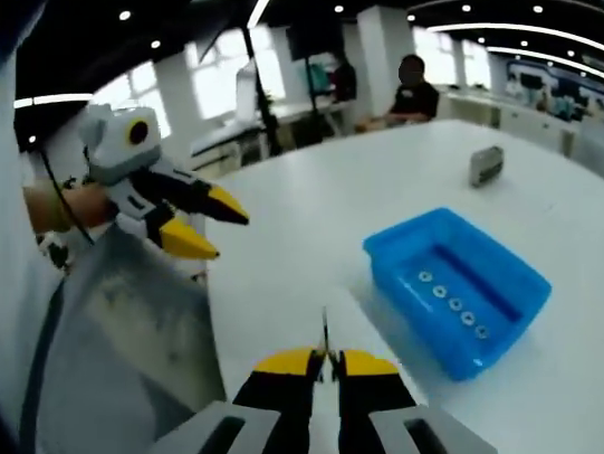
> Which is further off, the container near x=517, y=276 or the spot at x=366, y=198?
The spot at x=366, y=198
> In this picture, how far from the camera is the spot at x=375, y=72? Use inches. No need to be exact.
121 inches
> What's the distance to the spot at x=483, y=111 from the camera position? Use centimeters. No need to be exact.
209 centimeters
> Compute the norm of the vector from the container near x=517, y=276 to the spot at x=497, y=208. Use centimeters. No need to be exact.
21 centimeters
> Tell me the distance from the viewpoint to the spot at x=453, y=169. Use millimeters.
447 millimeters
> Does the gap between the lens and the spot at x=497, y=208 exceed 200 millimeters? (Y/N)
Y
